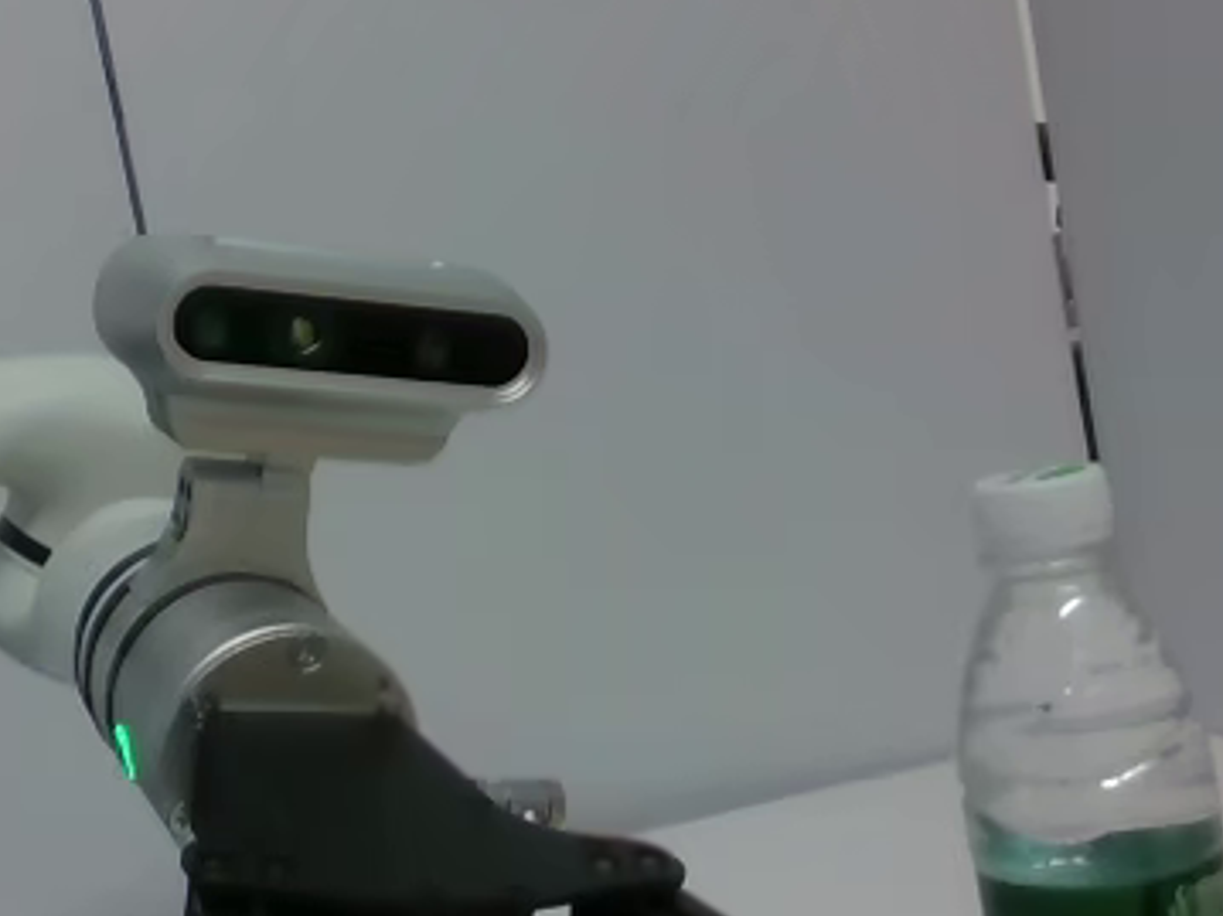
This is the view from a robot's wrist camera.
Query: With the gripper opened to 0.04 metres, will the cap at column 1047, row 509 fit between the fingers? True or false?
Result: True
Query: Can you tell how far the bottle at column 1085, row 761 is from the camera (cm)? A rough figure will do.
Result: 49 centimetres
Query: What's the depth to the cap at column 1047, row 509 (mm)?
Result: 495 millimetres
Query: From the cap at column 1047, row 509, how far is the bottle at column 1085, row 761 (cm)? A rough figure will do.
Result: 6 centimetres
